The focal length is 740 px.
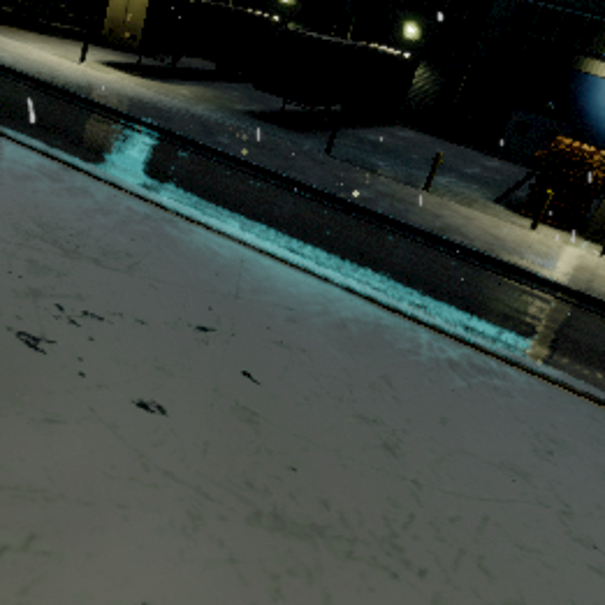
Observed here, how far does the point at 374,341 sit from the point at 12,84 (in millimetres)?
25756

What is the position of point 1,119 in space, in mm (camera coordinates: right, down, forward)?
(-8279, -5014, 19315)

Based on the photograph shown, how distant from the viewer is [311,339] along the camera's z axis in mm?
1275

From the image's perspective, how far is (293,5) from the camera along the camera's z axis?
44.9 meters

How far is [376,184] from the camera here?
24640 millimetres

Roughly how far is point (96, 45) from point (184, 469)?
138ft

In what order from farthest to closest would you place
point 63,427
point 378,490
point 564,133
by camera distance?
1. point 564,133
2. point 378,490
3. point 63,427

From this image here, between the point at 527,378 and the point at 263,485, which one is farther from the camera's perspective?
the point at 527,378

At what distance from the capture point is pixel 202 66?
4352 centimetres

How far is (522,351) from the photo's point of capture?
49.2 feet

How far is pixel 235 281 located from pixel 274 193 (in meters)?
19.5

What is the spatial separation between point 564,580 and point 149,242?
3.08 feet

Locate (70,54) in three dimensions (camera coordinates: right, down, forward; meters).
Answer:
(-10.80, -11.44, 33.13)

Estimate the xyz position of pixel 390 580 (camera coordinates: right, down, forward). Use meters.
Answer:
(0.08, 0.29, 0.78)

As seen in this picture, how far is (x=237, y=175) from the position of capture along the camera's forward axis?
842 inches

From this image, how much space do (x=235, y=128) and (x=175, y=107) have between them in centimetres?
250

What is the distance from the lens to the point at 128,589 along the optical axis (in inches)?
25.3

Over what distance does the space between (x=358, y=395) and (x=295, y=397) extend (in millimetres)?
116

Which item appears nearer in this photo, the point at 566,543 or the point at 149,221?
the point at 566,543

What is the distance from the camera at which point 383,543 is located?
832 millimetres

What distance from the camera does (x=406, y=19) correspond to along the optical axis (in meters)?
42.3

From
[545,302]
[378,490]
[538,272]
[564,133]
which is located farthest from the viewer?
[564,133]

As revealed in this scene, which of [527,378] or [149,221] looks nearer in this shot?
[527,378]
